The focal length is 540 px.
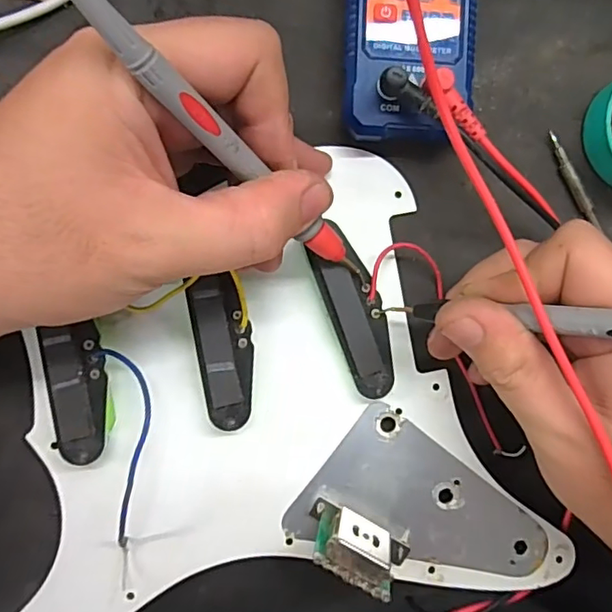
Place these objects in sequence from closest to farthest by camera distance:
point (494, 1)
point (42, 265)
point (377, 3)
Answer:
point (42, 265), point (377, 3), point (494, 1)

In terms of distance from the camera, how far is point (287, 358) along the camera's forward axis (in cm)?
25.4

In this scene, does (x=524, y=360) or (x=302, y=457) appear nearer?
(x=524, y=360)

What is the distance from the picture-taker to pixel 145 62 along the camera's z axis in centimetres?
14.6

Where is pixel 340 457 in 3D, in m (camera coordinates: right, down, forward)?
(0.018, 0.068, 0.255)

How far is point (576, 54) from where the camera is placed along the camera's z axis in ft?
0.775

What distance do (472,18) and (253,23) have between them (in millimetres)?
107

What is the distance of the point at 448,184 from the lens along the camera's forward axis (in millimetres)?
247

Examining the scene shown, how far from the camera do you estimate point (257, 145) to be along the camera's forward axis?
0.597 ft

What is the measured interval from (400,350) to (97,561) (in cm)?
15.8

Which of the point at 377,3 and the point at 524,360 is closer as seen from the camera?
the point at 524,360

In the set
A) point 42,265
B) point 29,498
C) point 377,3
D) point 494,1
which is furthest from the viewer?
point 29,498

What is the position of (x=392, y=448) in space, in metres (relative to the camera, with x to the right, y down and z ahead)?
(0.042, 0.065, 0.254)

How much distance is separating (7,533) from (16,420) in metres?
0.050

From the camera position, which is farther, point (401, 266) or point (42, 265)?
point (401, 266)

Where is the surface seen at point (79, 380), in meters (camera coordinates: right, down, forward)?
(-0.089, 0.028, 0.239)

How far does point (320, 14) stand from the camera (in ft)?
0.790

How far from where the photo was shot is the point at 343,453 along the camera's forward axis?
0.837 ft

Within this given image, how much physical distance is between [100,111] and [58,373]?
124 mm

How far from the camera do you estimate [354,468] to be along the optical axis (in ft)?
0.839

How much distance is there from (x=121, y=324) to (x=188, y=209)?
0.104 meters

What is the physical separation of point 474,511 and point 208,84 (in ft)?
0.703

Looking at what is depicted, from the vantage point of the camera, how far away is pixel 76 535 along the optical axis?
263mm
